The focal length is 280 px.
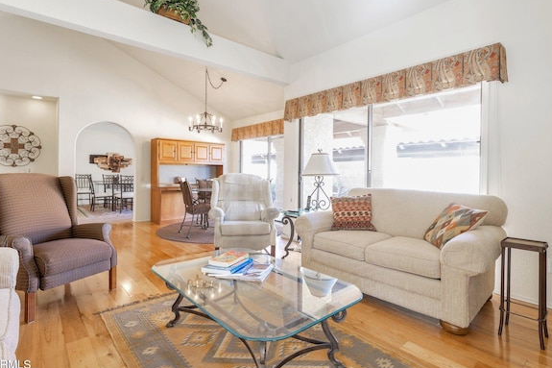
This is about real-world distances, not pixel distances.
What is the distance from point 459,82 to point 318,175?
5.61ft

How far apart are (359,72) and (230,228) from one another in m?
2.59

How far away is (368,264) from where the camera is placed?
7.87ft

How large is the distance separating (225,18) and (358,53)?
2.01 meters

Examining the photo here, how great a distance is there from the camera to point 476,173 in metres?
2.96

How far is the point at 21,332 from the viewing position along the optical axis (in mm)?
1859

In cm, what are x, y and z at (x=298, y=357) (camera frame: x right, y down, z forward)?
(13, 102, 170)

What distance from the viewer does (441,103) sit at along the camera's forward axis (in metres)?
3.24

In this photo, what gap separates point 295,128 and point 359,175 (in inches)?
51.7

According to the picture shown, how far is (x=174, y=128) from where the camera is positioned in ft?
22.2

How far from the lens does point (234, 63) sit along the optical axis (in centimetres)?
386

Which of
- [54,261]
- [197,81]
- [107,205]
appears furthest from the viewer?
[107,205]

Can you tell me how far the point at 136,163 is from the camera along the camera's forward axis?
20.3 ft

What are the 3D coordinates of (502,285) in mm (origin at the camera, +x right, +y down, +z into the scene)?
(1544, 693, 1998)

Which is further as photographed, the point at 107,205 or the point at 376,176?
the point at 107,205

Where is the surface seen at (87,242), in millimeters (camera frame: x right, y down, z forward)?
(-1614, 500, 2402)

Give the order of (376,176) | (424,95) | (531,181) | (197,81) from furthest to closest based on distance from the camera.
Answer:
(197,81) > (376,176) > (424,95) > (531,181)

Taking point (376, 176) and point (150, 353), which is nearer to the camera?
point (150, 353)

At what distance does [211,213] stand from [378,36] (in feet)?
9.91

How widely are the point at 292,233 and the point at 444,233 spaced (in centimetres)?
201

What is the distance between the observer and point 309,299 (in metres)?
1.62

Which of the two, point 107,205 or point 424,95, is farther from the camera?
point 107,205

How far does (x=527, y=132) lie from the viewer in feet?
8.32
